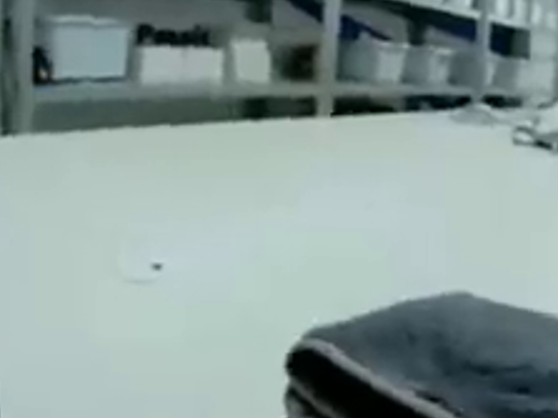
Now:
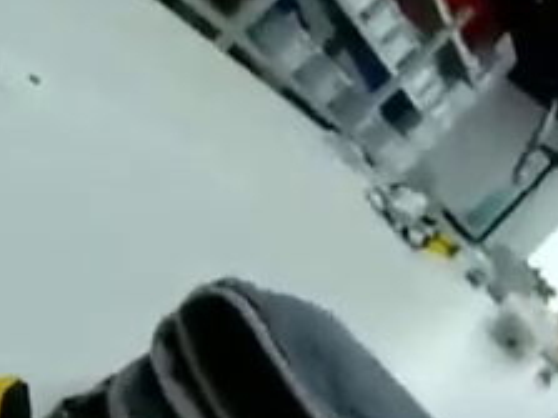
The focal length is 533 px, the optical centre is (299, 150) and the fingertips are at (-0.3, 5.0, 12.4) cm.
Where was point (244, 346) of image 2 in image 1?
[331, 371]
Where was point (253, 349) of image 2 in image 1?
[336, 371]
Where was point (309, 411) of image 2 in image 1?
[388, 394]
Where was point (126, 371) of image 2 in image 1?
out of view
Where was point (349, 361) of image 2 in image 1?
[457, 324]
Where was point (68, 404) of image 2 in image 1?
out of view
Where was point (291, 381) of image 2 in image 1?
[369, 378]
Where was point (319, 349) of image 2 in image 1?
[415, 333]
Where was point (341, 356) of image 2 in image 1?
[447, 325]
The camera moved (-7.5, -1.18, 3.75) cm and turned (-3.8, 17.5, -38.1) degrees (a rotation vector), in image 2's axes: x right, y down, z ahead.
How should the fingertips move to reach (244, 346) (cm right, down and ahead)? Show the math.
Same point in image 1: (331, 371)
Lens distortion: noticeable, but triangulation still works here
Without the rotation = (331, 371) rotated by (3.8, -17.5, 38.1) degrees = (38, 264)
Shift in x = 38 − 244 = -206 px
Pixels from centre = 38 − 299 = -261 px
Depth = (focal length × move right − pixels from centre × move ahead) ÷ shift = (533 × (-7.5) − (-261) × 3.75) ÷ (-206) = (-3997.5 − (-978.75)) ÷ (-206) = -3018.75 ÷ (-206) = 14.7 cm
Right of the camera ≈ -1.6 cm
Down from the camera ≈ 5.7 cm
Offset = (right, down, depth) − fingertips = (-1.6, 5.7, 14.7) − (-0.3, 5.0, 12.4) = (-1.3, 0.7, 2.3) cm
Is that point where the fingertips would close? no
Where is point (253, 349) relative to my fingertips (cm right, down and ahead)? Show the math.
Same point in image 1: (336, 371)
Lens distortion: noticeable, but triangulation still works here
Without the rotation = (336, 371) rotated by (3.8, -17.5, 38.1) degrees = (42, 267)
Shift in x = 42 − 253 = -211 px
Pixels from centre = 42 − 299 = -257 px
Depth = (focal length × move right − pixels from centre × move ahead) ÷ shift = (533 × (-7.5) − (-257) × 3.75) ÷ (-211) = (-3997.5 − (-963.75)) ÷ (-211) = -3033.75 ÷ (-211) = 14.4 cm
Right of the camera ≈ -1.3 cm
Down from the camera ≈ 5.7 cm
Offset = (right, down, depth) − fingertips = (-1.3, 5.7, 14.4) − (-0.3, 5.0, 12.4) = (-1.0, 0.7, 2.0) cm
Is that point where the fingertips would close? no
